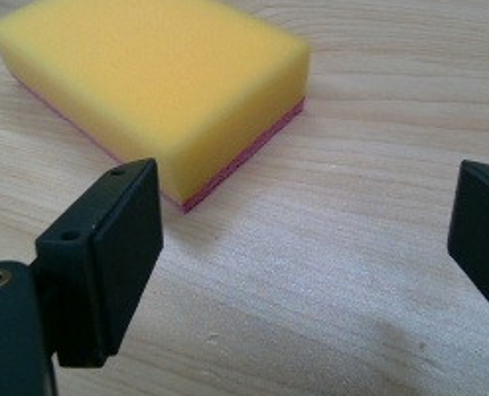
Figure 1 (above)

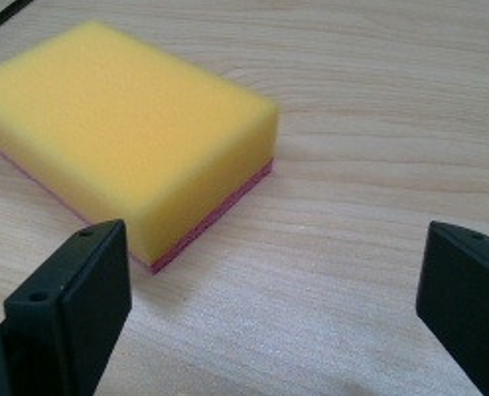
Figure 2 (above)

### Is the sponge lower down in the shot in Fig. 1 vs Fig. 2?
no

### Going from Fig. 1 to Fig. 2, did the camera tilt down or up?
up

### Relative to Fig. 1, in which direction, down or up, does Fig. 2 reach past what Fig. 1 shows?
up

